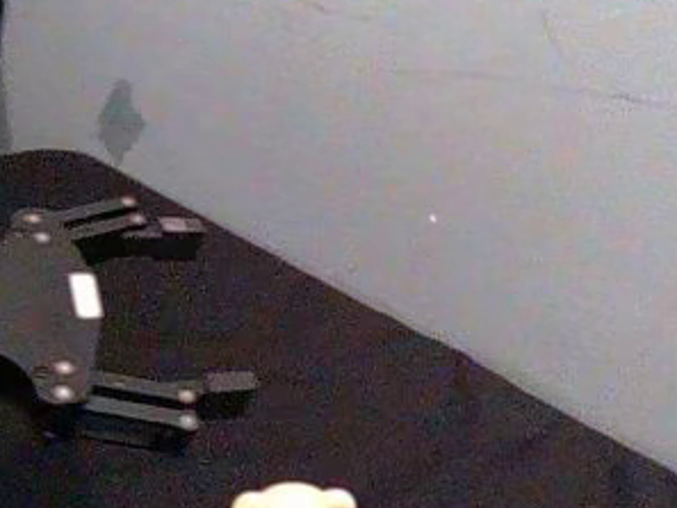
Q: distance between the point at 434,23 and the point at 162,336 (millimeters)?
It comes to 245 mm.
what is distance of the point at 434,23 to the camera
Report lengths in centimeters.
It's about 52.5 cm away.
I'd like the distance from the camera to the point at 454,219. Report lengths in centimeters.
That's 55.0 cm.
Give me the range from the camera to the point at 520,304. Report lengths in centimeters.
Close to 53.3 cm.
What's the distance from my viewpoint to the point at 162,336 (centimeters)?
Roughly 54.5 cm from the viewpoint.
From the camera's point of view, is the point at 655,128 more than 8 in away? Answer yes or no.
yes
